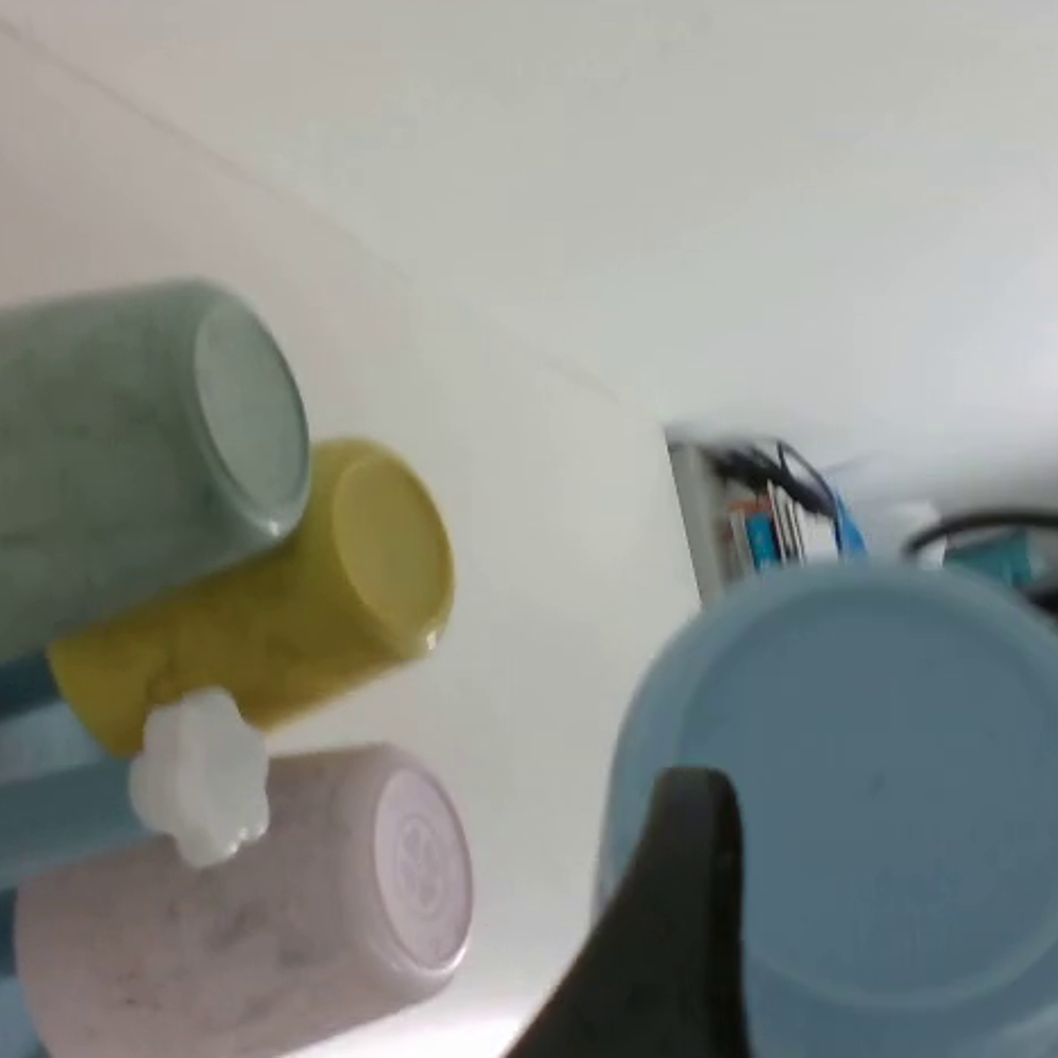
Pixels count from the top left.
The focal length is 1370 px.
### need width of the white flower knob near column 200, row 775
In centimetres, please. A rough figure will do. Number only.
3

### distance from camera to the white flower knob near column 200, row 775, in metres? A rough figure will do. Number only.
0.26

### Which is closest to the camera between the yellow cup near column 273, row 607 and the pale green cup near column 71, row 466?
pale green cup

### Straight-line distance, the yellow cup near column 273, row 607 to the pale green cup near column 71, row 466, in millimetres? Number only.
63

